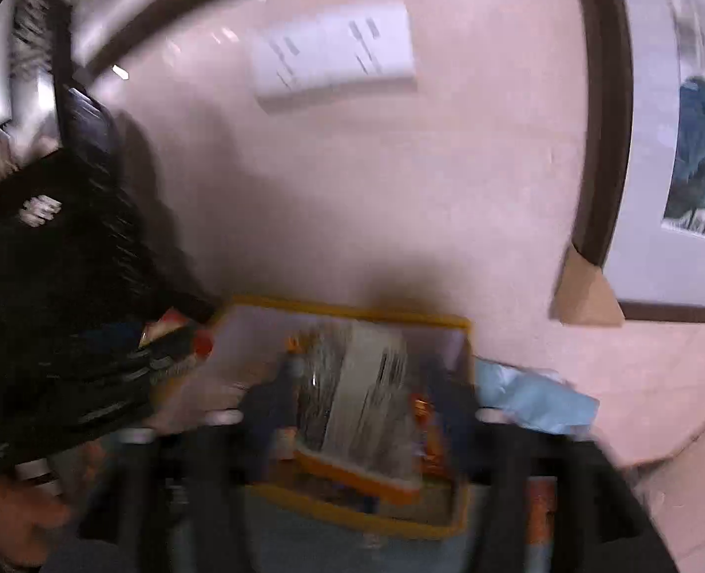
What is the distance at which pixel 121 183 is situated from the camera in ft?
1.04

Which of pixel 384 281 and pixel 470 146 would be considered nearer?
pixel 470 146

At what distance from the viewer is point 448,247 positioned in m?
0.33

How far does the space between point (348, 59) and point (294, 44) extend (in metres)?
0.06

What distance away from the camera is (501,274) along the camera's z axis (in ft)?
1.06

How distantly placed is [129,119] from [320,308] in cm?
43.4

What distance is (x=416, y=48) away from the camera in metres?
0.21

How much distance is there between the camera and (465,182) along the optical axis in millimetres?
277

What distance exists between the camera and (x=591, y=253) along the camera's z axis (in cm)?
23.1

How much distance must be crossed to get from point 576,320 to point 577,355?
139 millimetres

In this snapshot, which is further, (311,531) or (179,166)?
(179,166)

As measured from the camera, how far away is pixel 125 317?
44.7cm

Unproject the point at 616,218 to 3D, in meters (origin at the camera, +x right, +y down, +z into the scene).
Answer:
(0.246, -0.063, 0.200)

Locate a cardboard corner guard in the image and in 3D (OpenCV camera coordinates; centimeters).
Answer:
[587,289], at (23.7, 0.4, 24.2)

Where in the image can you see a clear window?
(321, 388)

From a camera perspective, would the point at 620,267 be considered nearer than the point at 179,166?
Yes

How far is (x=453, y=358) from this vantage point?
14.11 inches

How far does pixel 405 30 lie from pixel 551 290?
0.33 m

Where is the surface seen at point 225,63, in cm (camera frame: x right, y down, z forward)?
(-14.8, -25.4, 25.9)
